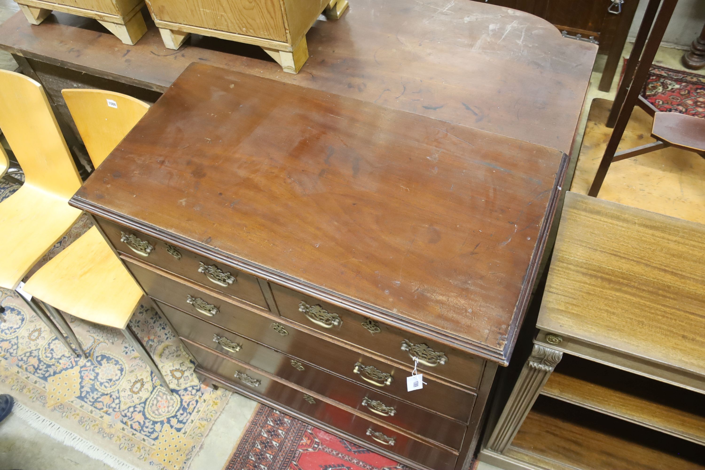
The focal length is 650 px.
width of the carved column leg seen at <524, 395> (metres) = 0.07
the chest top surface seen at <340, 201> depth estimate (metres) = 1.59
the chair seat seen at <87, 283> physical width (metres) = 0.34
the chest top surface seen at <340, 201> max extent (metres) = 1.07
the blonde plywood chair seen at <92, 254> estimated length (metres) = 0.86
